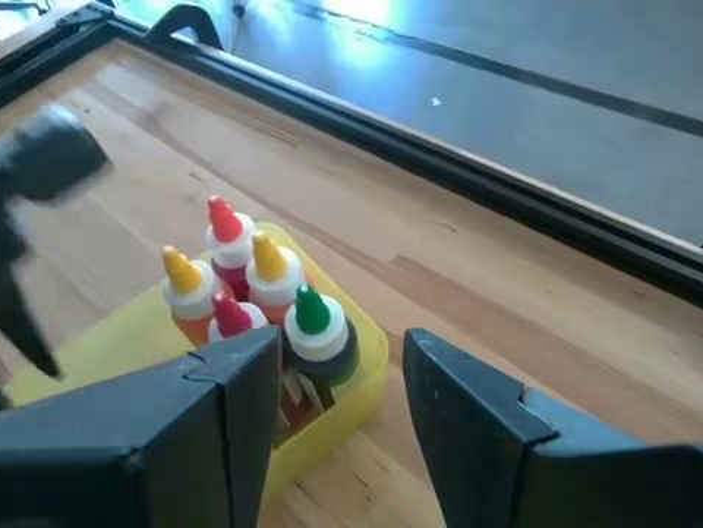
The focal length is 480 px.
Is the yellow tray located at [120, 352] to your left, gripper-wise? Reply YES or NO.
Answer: YES
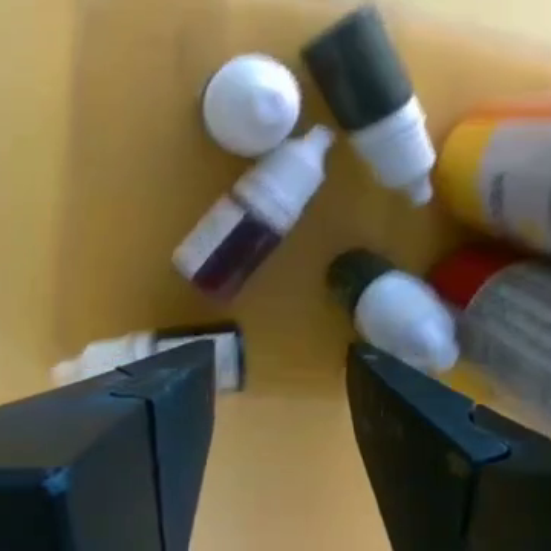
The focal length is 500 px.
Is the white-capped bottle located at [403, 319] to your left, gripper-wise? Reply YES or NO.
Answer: NO
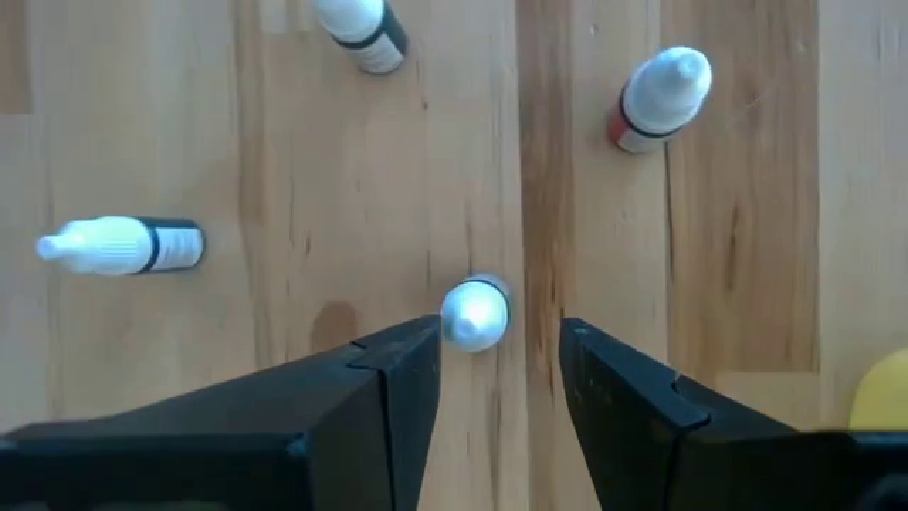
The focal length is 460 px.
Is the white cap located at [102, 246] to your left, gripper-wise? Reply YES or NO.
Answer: YES
